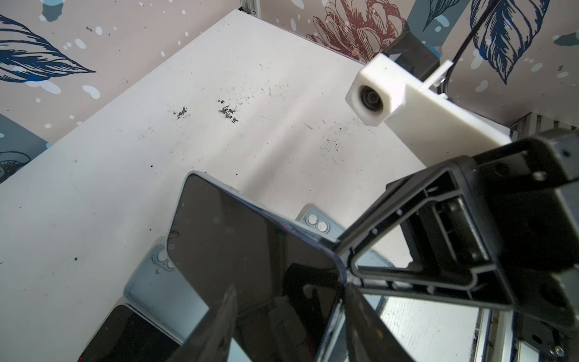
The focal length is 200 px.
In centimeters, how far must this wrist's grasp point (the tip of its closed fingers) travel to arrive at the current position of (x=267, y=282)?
2.7

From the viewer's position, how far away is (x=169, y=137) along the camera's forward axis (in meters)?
0.38

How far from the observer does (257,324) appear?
11.8 cm

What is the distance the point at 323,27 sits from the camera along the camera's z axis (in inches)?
20.97

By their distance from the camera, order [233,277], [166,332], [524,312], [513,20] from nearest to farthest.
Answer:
[524,312], [233,277], [166,332], [513,20]

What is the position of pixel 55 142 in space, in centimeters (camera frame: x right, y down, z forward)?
(-44.0, -6.0, 38.4)

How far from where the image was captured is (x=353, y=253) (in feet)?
0.34

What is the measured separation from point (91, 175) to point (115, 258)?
5.94 inches

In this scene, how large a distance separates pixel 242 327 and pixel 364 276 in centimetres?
7.8

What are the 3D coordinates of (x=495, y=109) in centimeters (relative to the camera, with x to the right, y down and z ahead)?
(45.7, -13.8, 44.9)

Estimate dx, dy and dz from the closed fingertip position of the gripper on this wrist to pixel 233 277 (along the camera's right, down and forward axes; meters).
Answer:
(-0.034, 0.009, 0.035)

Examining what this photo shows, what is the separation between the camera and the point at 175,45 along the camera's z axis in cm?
49.4

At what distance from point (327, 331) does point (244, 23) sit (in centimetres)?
63.9

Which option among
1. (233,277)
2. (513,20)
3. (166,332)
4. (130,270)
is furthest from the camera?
(513,20)

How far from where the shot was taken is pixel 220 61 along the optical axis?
18.56 inches

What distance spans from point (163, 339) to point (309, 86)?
46.1 cm

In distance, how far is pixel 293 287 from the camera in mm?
110

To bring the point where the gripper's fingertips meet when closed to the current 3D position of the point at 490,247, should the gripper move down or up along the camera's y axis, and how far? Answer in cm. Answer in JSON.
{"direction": "up", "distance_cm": 2.1}

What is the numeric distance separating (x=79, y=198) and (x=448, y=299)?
0.47m

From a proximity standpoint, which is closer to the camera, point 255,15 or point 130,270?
point 130,270

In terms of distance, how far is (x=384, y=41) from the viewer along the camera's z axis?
476 millimetres

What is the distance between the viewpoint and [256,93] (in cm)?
43.0

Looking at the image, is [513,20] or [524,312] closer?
[524,312]

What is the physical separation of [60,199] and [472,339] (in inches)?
24.59

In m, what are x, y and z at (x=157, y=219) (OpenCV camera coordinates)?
(-0.202, 0.062, 0.315)

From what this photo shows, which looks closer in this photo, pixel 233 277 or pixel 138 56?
pixel 233 277

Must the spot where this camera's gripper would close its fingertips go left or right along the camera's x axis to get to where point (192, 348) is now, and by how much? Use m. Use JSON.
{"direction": "left", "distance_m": 0.028}
